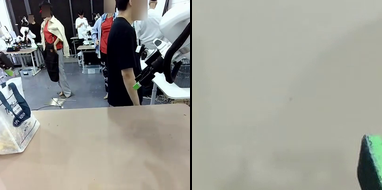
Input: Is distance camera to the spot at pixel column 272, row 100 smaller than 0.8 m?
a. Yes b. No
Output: a
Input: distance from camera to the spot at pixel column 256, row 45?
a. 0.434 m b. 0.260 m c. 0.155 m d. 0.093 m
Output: a
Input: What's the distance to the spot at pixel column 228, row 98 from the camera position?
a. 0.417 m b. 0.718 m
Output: a
